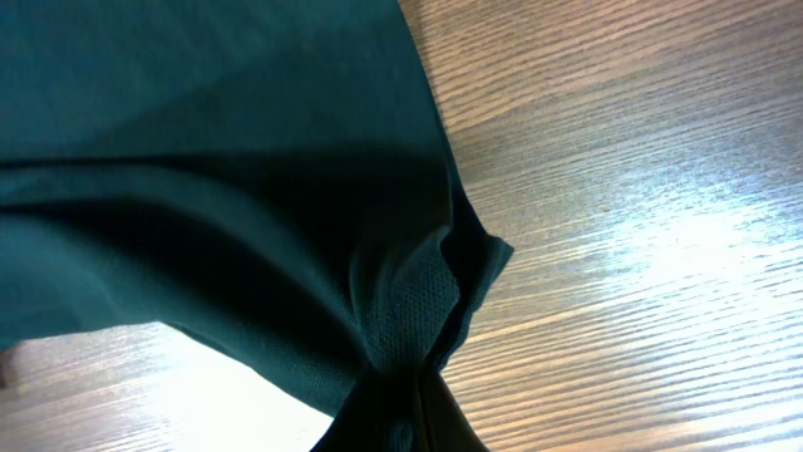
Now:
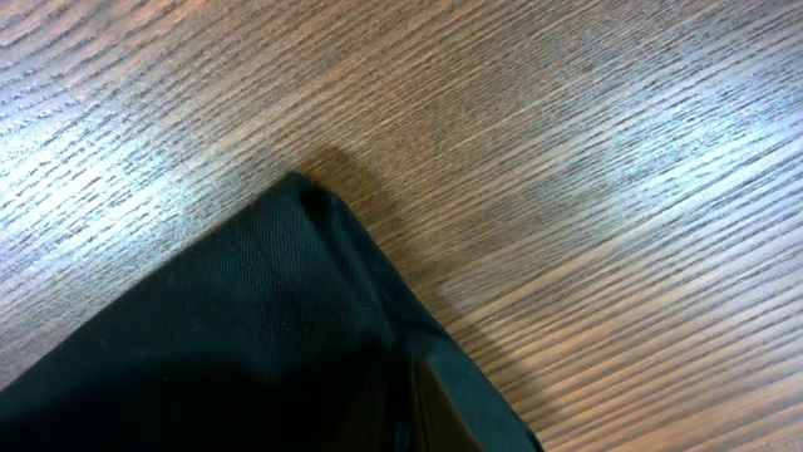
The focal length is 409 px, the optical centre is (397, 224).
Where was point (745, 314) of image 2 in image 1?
[676, 368]
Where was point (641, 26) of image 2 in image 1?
[638, 196]
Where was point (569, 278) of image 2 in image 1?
[573, 319]
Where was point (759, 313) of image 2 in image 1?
[685, 369]
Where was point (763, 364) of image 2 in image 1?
[684, 405]
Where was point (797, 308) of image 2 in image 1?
[708, 372]
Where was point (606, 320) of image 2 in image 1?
[590, 351]
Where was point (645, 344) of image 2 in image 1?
[611, 372]
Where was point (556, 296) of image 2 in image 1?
[563, 328]
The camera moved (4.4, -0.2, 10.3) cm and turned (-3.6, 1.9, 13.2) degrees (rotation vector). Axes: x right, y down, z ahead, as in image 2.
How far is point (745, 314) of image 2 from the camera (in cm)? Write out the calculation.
In image 1: (676, 368)
Lens distortion: small
With the camera's turn undone = (676, 368) rotated by (3.6, -1.9, -13.2) degrees = (674, 274)
Shift in x = 674 - 745 = -71 px
Pixels from centre = 674 - 397 = 277 px
Depth = (focal length * move right - pixels from centre * move ahead) / shift = (409 * 4.4 - 277 * 10.3) / (-71) = (1799.6 - 2853.1) / (-71) = -1053.5 / (-71) = 14.8 cm
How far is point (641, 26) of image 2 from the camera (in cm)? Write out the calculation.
In image 1: (638, 196)
Lens distortion: small
With the camera's turn undone = (638, 196) rotated by (3.6, -1.9, -13.2) degrees = (607, 119)
Shift in y = 119 - 26 = 93 px
Pixels from centre = 119 - 224 = -105 px
Depth = (focal length * move down - pixels from centre * move ahead) / shift = (409 * (-0.2) - (-105) * 10.3) / 93 = (-81.8 - (-1081.5)) / 93 = 999.7 / 93 = 10.7 cm
